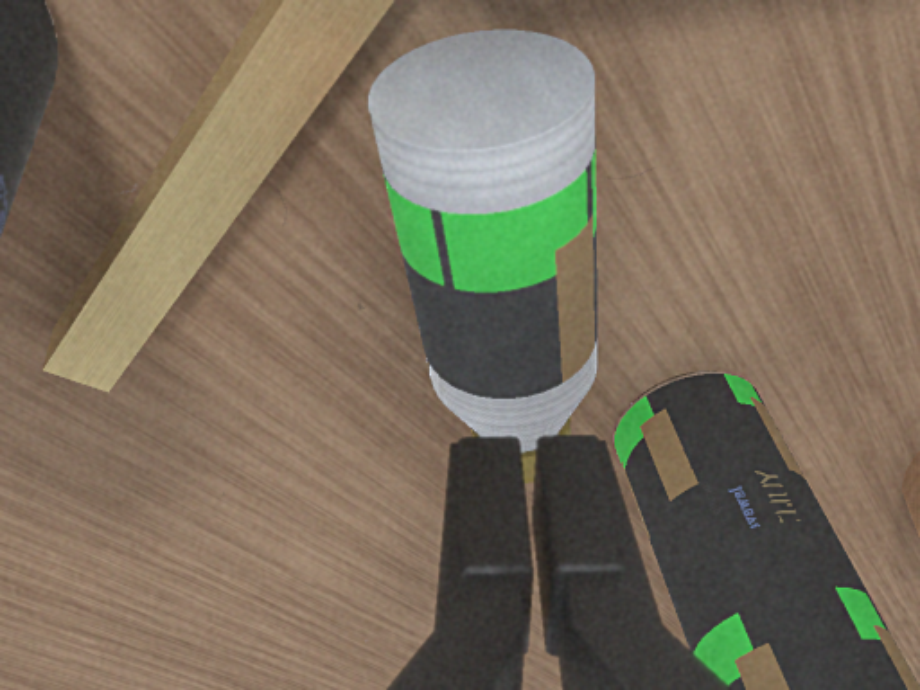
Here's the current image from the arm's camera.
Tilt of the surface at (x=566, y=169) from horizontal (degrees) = 35
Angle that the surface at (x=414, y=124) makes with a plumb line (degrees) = 0
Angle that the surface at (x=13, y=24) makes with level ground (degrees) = 90
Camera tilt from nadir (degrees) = 46
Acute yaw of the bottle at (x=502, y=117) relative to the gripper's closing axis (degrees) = 83
